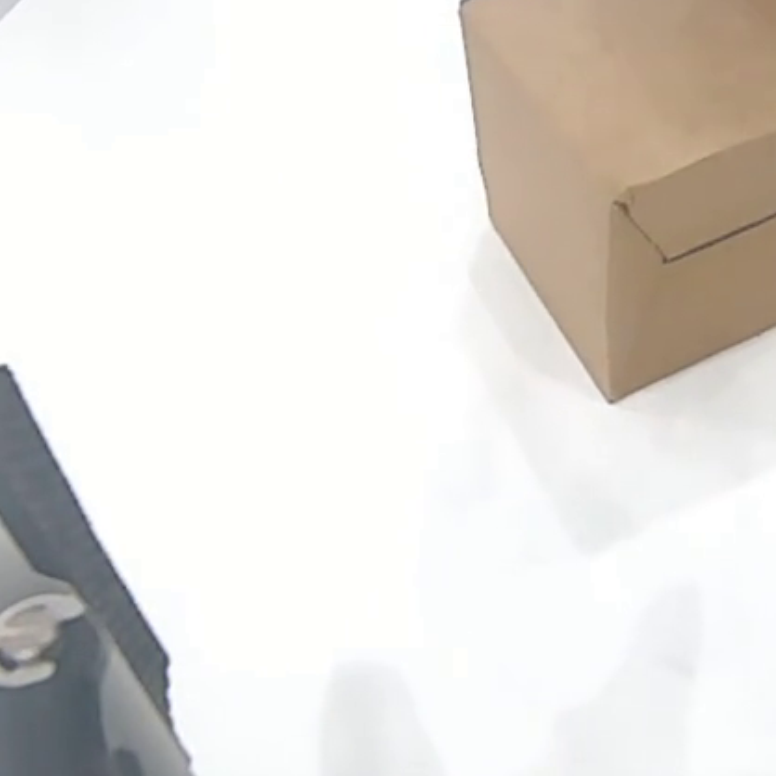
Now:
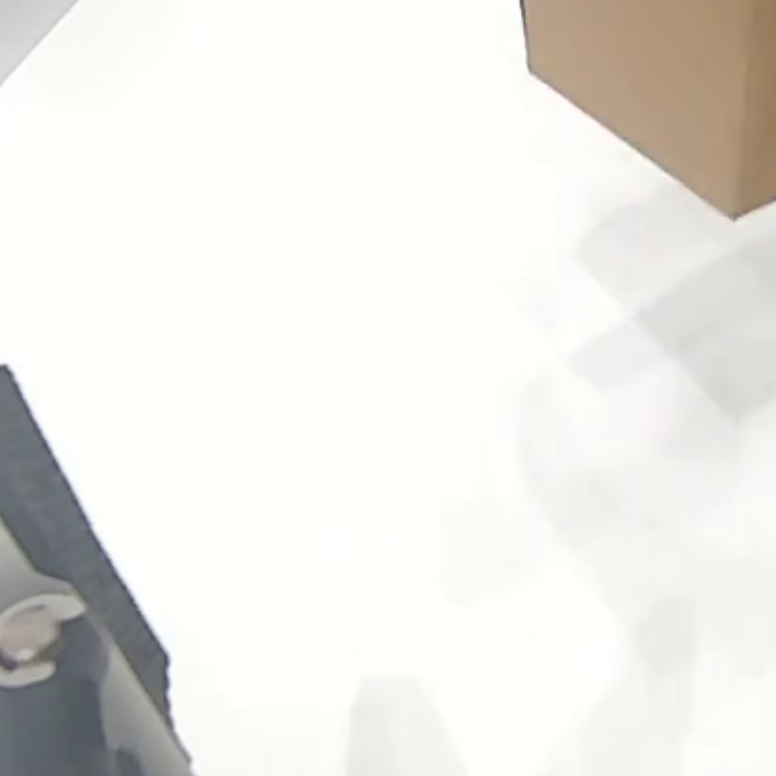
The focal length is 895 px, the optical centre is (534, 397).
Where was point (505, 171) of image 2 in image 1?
hidden
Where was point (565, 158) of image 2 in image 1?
hidden
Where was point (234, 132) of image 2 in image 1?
[238, 68]
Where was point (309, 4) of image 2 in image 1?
out of view
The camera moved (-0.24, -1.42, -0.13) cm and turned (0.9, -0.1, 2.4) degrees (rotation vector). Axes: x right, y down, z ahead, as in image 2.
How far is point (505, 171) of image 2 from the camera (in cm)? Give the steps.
Same point in image 1: hidden, so can't triangulate
Estimated depth ~ 32.0 cm
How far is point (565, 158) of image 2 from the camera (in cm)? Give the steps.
Same point in image 1: hidden, so can't triangulate
Estimated depth ~ 32.2 cm
